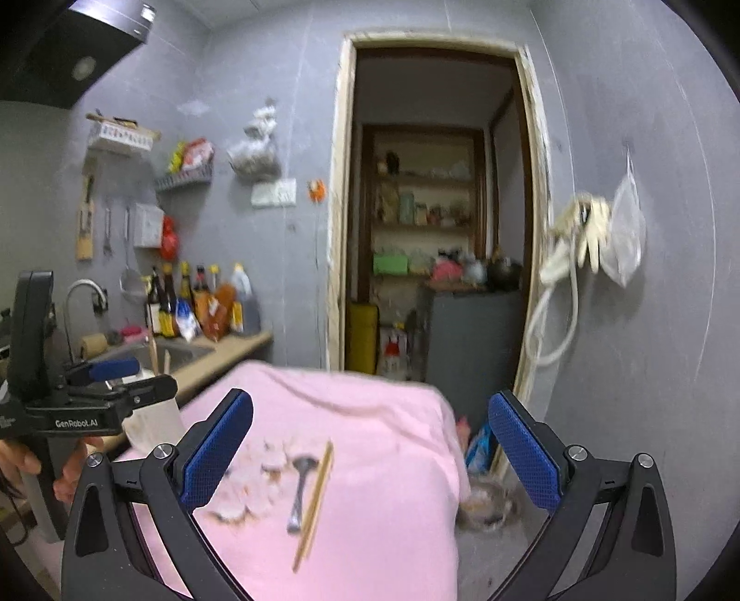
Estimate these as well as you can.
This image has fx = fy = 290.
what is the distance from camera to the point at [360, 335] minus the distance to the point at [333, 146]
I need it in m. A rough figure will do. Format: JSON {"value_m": 1.12}
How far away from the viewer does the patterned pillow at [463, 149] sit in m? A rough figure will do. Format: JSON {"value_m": null}
